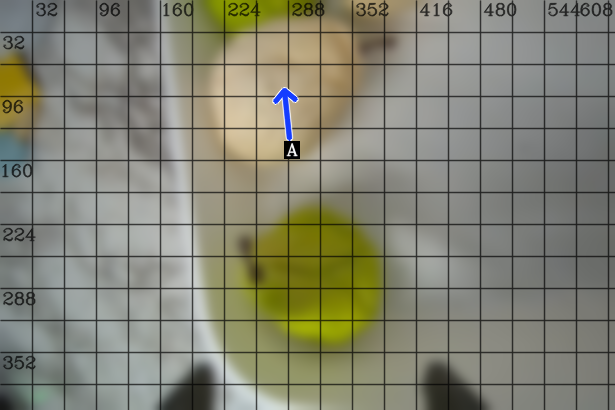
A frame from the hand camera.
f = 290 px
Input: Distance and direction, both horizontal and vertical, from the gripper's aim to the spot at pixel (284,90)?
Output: 14 millimeters left and 78 millimeters up
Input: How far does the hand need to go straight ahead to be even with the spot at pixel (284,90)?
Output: 82 millimeters
